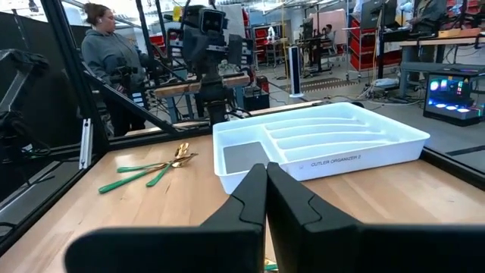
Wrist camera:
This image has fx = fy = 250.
distance left right from fingers to the tray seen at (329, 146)?
=> Right 0.158 m
The tray — how far ahead of the fingertips along the approach axis?
=> Roughly 0.341 m
